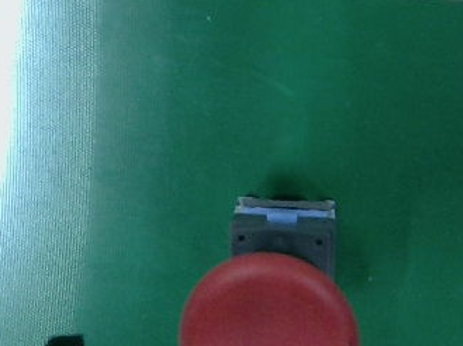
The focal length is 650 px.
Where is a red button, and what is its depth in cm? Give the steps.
Position in the image: (268, 331)
Edge pixels: (180, 342), (358, 342)
Span in the image = 358 - 180 = 178 px
Physical span ~ 4.6 cm
Distance from the camera = focal length * physical span / span in the image = 650 * 4.6 / 178 = 16.8 cm
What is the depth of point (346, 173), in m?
0.203
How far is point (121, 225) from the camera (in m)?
0.213
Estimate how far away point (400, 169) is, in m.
0.200
